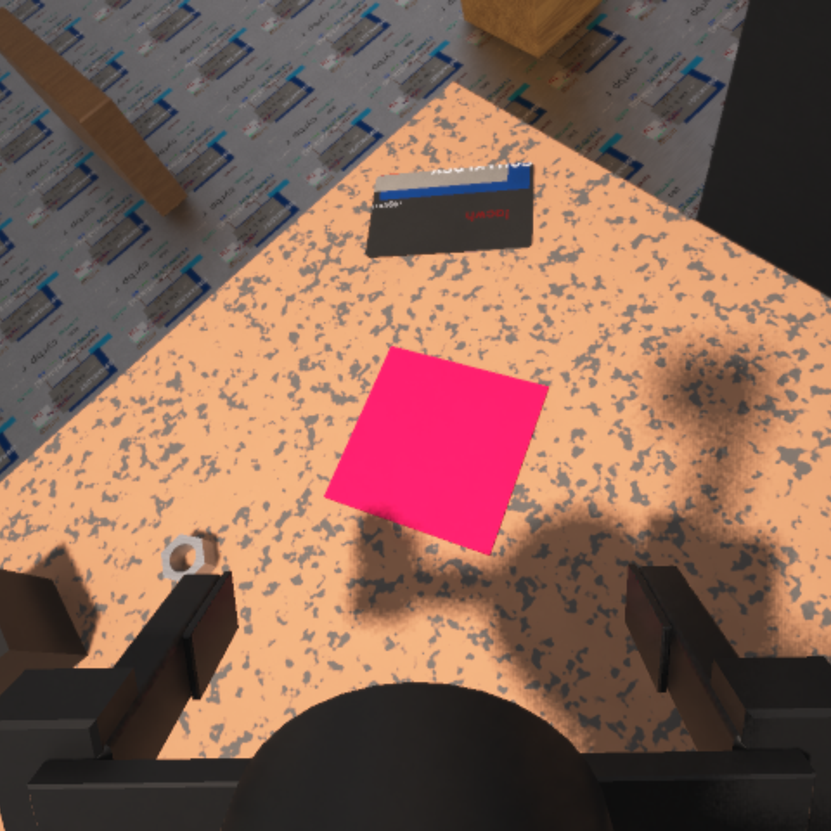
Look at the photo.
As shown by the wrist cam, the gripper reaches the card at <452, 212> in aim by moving up.
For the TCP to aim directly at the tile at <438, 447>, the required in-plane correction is 0.001 m to the right and 0.004 m up.
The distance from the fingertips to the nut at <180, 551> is 0.158 m.
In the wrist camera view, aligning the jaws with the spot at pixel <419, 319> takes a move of 0.009 m to the left and 0.054 m up.
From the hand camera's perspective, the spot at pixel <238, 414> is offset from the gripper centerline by 0.010 m up.
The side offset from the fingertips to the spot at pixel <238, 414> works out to 0.096 m to the left.
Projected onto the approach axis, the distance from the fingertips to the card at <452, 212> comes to 0.195 m.
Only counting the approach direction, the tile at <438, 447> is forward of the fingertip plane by 0.114 m.
